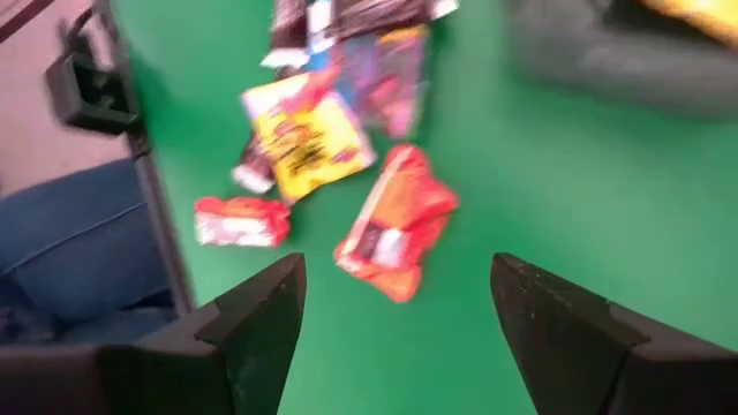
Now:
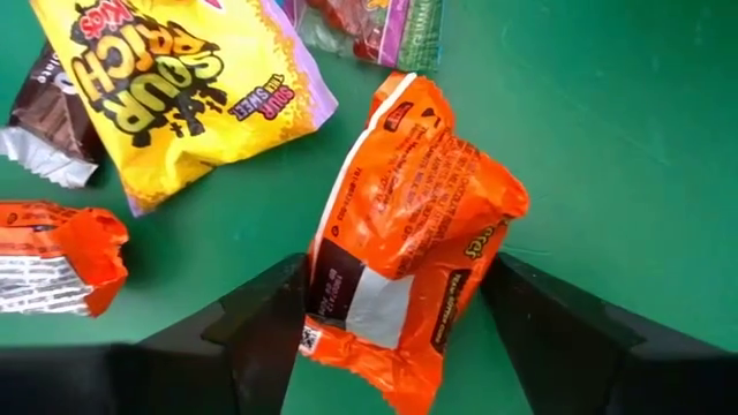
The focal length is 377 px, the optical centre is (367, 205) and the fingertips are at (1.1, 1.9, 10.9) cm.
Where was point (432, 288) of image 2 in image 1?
[417, 238]
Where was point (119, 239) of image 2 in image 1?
[286, 214]
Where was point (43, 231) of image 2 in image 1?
[257, 210]
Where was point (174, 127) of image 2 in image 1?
[307, 167]
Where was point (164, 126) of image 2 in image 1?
[303, 167]
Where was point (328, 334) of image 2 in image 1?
[363, 265]
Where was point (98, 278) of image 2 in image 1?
[278, 230]
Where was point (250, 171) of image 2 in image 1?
[337, 186]
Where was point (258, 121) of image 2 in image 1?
[341, 164]
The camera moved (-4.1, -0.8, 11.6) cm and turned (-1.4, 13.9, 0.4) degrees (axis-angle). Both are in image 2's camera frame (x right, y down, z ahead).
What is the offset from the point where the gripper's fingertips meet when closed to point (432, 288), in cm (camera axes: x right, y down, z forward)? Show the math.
In image 1: (417, 238)
Lens distortion: small
Corrected for the turn = (417, 238) rotated by (1.4, -13.9, -0.4) degrees = (325, 229)
Shift in x = 325 - 432 = -107 px
Pixels from centre = 325 - 367 = -42 px
Depth = (focal length * move right - pixels from centre * move ahead) / shift = (377 * (-4.1) - (-42) * 11.6) / (-107) = (-1545.7 - (-487.2)) / (-107) = -1058.5 / (-107) = 9.9 cm
Right of the camera = (x - centre x) * depth / focal length = (432 - 367) * 9.9 / 377 = 1.7 cm
Down from the camera = (y - centre y) * depth / focal length = (288 - 205) * 9.9 / 377 = 2.2 cm
From the fingertips = (right, down, depth) - fingertips = (1.7, 2.2, 9.9) - (1.1, 1.9, 10.9) = (0.6, 0.3, -1.0) cm
Would the fingertips close on that exact spot? yes
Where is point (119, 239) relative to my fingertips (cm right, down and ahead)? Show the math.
In image 1: (286, 214)
Lens distortion: small
Corrected for the turn = (286, 214) rotated by (1.4, -13.9, -0.4) degrees = (183, 206)
Shift in x = 183 - 119 = 64 px
Pixels from centre = 183 - 367 = -184 px
Depth = (focal length * move right - pixels from centre * move ahead) / shift = (377 * (-4.1) - (-184) * 11.6) / 64 = (-1545.7 - (-2134.4)) / 64 = 588.7 / 64 = 9.2 cm
Right of the camera = (x - centre x) * depth / focal length = (119 - 367) * 9.2 / 377 = -6.1 cm
Down from the camera = (y - centre y) * depth / focal length = (239 - 205) * 9.2 / 377 = 0.8 cm
From the fingertips = (right, down, depth) - fingertips = (-6.1, 0.8, 9.2) - (1.1, 1.9, 10.9) = (-7.2, -1.1, -1.7) cm
Would the fingertips close on that exact spot? no
